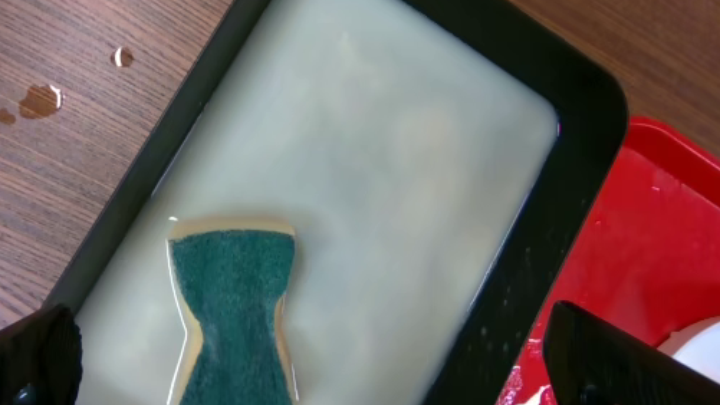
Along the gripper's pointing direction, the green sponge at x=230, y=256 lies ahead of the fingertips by 8.8 cm.
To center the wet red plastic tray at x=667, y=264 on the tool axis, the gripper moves 20.6 cm right and 9.8 cm down.
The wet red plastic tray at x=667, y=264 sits 26.6 cm from the camera.
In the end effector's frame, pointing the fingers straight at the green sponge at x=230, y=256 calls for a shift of 3.4 cm left and 4.9 cm down.
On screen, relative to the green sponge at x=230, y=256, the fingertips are lower.
